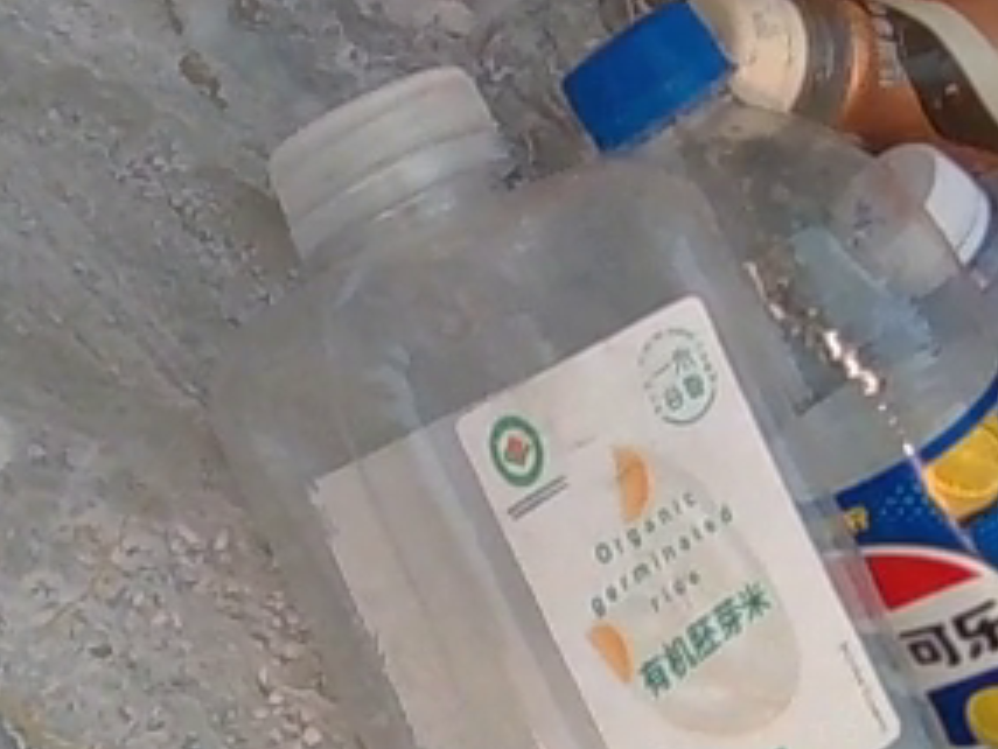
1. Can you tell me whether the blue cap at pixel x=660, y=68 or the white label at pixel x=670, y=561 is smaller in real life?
the blue cap
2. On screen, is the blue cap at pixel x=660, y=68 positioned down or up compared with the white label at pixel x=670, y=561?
up
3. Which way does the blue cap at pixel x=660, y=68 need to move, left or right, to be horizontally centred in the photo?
left
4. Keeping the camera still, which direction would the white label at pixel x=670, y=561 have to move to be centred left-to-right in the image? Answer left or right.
left
